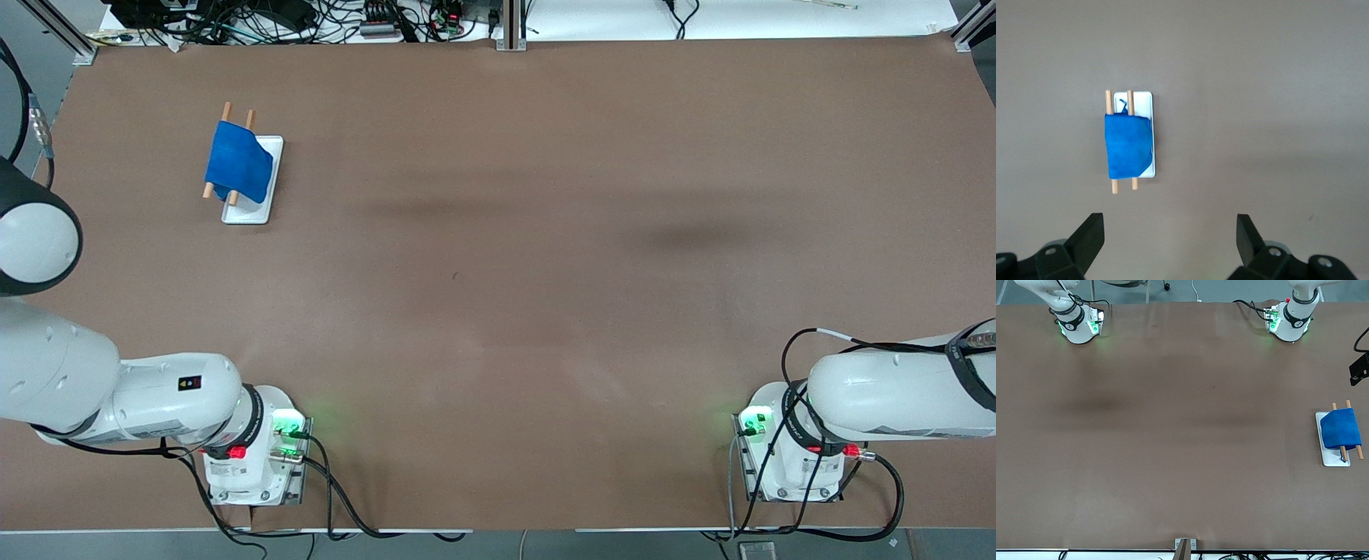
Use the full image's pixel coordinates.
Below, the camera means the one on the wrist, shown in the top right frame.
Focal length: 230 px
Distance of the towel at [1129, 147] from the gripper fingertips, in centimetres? 38.2 cm
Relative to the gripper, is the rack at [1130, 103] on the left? yes
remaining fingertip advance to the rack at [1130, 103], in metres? 0.373 m
